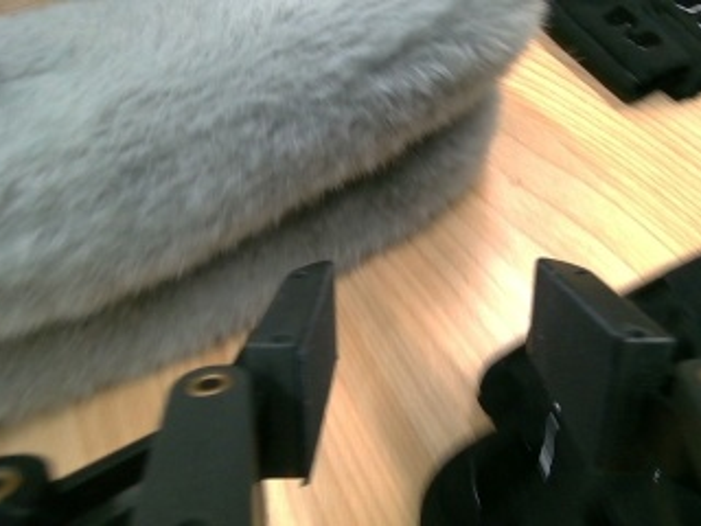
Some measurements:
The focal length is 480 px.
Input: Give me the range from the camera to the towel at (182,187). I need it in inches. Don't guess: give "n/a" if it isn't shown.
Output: The estimated depth of the towel at (182,187) from the camera is 4.6 inches.
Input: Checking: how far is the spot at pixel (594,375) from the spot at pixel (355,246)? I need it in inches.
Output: The Euclidean distance from the spot at pixel (594,375) to the spot at pixel (355,246) measures 3.6 inches.
